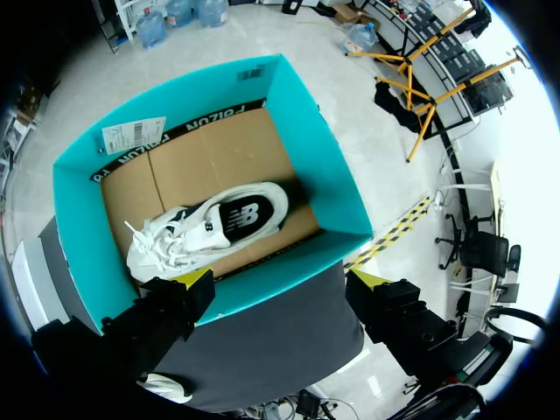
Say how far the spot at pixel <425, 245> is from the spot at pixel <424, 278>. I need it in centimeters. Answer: 37.9cm
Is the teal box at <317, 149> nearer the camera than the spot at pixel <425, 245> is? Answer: Yep
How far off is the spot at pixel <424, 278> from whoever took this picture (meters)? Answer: 1.429m
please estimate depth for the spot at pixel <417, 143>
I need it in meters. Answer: 1.316m
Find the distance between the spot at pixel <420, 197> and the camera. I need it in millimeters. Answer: 1469mm
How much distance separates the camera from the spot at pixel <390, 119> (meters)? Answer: 1.456m
